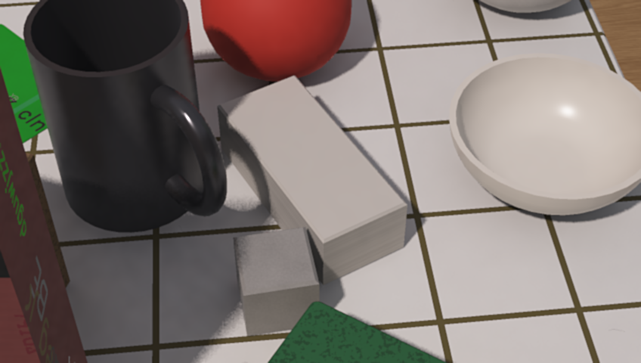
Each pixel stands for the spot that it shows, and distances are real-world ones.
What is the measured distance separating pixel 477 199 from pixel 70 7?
0.201 metres

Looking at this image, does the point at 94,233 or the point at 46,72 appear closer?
the point at 46,72

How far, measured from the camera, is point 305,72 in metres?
0.520

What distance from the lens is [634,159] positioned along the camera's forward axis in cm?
48.0

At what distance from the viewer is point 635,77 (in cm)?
151.5

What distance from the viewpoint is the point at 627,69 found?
5.008ft

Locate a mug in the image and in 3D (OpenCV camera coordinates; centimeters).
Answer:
[125, 111], at (-7.8, -2.8, 41.9)

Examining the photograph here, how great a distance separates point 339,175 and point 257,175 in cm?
4.1

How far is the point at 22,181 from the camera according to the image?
0.305 meters

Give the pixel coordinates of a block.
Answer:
(312, 177)

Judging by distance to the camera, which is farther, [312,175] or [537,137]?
[537,137]

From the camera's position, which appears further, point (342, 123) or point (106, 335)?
point (342, 123)

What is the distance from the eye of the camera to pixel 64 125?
1.412ft

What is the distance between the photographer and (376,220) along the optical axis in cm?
43.9

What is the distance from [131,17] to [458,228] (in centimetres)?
17.3

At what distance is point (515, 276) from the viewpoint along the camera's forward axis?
45.5 cm

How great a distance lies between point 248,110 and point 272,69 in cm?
3.6

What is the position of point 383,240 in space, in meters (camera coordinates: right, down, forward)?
(0.027, 0.026, 0.453)

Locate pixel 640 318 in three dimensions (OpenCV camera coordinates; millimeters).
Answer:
(134, 57, 440)
